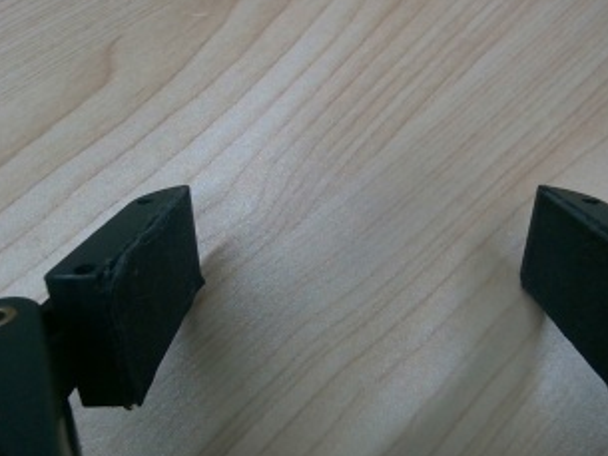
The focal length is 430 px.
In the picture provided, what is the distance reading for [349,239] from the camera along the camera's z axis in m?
0.11

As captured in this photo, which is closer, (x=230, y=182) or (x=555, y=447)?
(x=555, y=447)

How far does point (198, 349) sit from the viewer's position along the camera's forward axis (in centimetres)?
9.9

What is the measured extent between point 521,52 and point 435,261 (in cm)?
7.6

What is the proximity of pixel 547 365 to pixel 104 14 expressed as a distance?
161 mm

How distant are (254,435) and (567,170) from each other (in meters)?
0.10

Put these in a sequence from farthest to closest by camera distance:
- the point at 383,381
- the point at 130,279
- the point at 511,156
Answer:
the point at 511,156 → the point at 383,381 → the point at 130,279

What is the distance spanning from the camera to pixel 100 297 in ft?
0.20

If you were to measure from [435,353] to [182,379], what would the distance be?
5.7 cm

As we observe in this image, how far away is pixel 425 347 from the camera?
0.10 metres

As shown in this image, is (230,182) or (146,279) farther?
(230,182)

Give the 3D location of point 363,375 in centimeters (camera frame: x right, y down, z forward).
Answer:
(1.3, 3.3, 9.5)

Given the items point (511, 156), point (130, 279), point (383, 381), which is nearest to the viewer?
point (130, 279)

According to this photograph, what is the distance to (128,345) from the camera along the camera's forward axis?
0.07 meters

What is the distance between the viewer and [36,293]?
10.7cm

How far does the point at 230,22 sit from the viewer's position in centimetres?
13.8

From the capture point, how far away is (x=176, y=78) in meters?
0.13

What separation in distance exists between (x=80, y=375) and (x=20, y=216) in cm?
6.7

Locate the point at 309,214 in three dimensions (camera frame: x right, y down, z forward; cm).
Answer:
(0.2, -0.4, 11.1)

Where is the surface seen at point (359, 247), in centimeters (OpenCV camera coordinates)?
(1.4, 0.5, 10.7)

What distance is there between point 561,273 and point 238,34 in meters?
0.11

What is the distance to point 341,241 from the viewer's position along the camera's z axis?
4.23 inches
